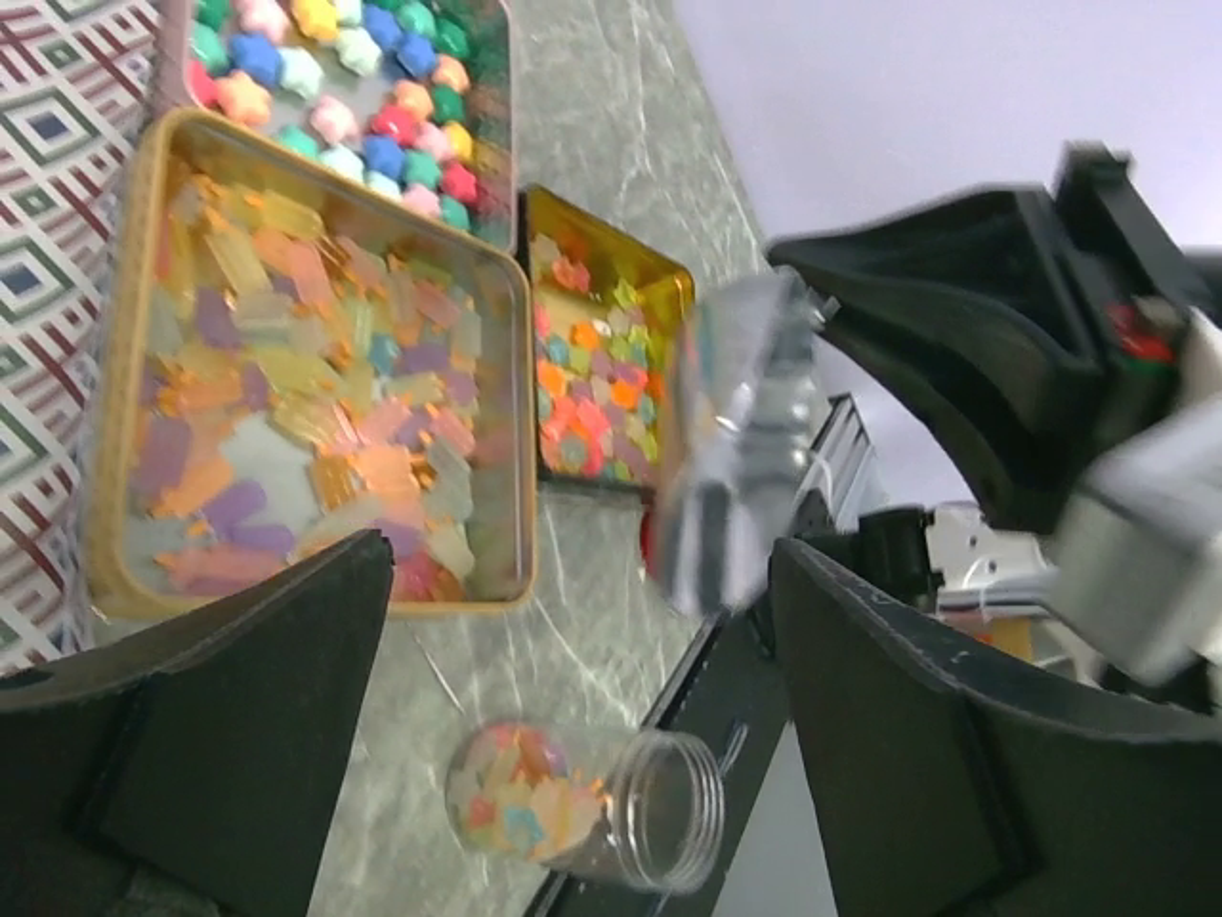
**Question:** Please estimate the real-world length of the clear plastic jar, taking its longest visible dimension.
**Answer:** 13.4 cm

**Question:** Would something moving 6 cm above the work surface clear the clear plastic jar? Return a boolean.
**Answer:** false

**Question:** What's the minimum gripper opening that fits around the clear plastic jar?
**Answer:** 6.0 cm

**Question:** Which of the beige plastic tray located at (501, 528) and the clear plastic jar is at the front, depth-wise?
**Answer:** the clear plastic jar

